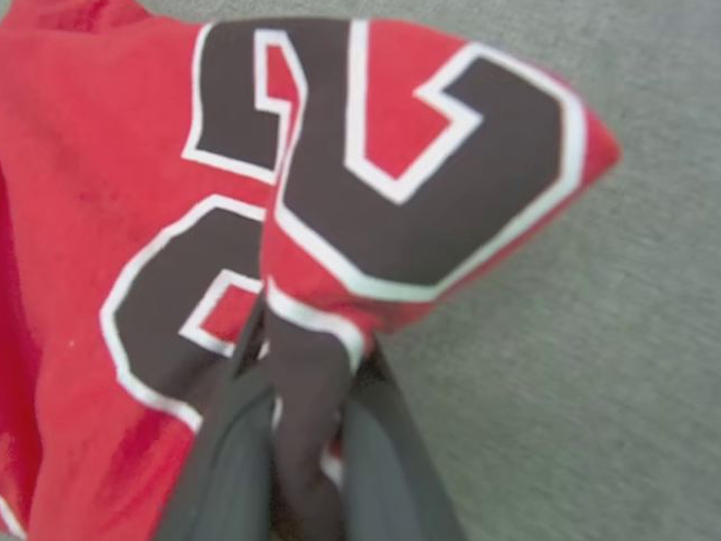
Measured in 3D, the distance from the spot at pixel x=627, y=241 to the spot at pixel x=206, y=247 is 10.8 cm.
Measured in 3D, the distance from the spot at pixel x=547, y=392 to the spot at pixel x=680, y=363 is 3.2 cm.
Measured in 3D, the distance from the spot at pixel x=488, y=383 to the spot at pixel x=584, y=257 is 4.2 cm.
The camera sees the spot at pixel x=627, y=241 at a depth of 14.8 cm.
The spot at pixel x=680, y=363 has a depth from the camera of 13.9 cm.
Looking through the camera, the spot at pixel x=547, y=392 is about 14.1 cm away.
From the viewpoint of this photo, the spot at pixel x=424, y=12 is 17.4 cm away.
